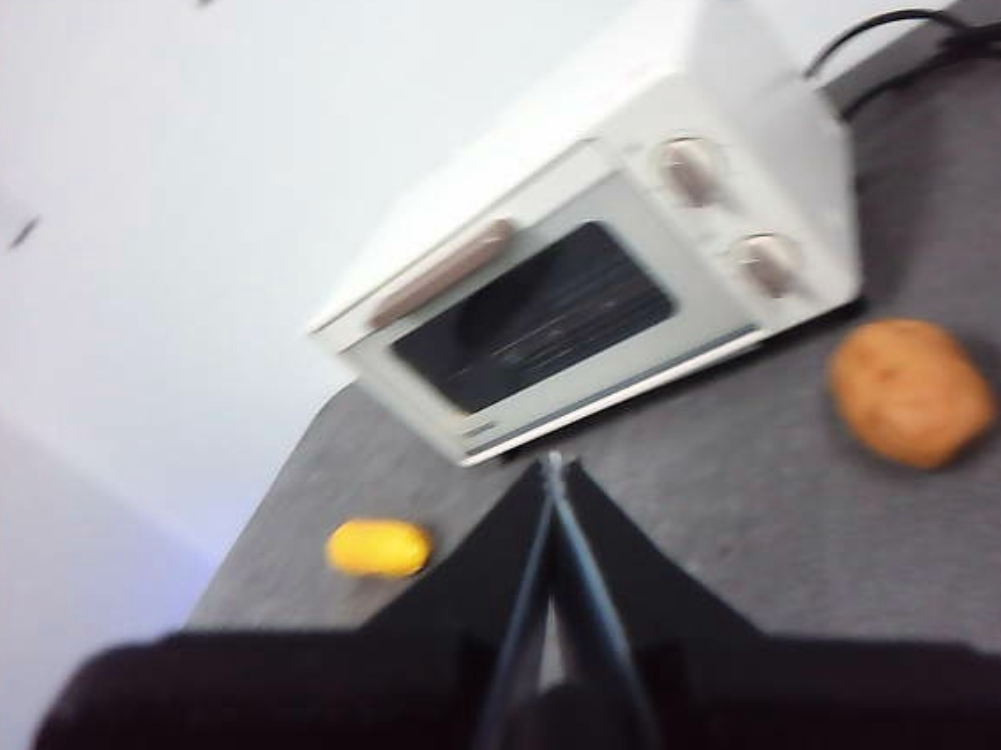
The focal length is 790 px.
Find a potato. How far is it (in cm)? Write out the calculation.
Pixel: (913, 392)
Opposite edges: (859, 326), (958, 455)
Apparent size = √((958 − 859)² + (455 − 326)²) = 163 px
Real size ≈ 7.9 cm
Depth = focal length × real size ÷ apparent size = 790 × 7.9 ÷ 163 = 38.3 cm
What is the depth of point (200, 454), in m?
1.37
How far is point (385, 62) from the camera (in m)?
0.87
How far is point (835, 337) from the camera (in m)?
0.51
